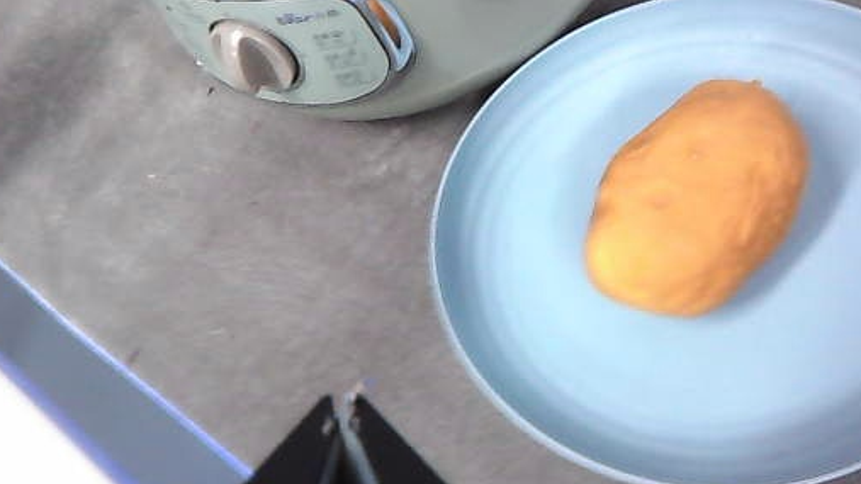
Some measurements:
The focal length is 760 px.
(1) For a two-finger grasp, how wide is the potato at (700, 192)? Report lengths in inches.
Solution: 2.4 in.
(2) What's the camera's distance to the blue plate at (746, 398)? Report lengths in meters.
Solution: 0.275 m.
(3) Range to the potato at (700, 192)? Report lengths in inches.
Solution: 10.0 in.
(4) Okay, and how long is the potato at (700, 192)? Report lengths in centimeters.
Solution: 8.8 cm.
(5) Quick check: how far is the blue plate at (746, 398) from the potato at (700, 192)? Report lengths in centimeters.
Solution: 7.9 cm.
